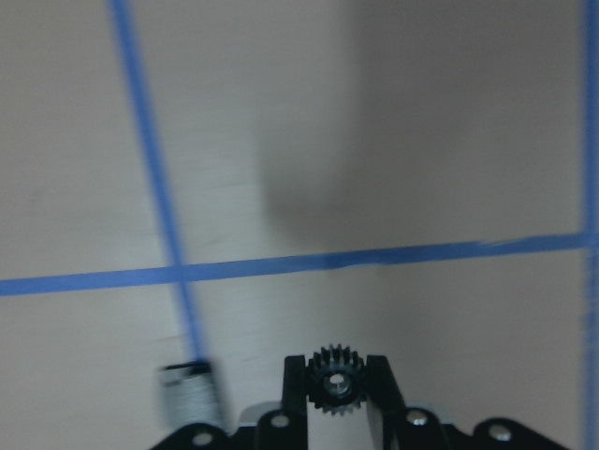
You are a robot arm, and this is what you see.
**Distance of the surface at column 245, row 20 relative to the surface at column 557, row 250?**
0.220 m

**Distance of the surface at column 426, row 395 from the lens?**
0.278 m

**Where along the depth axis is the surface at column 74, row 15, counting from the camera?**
0.223 m

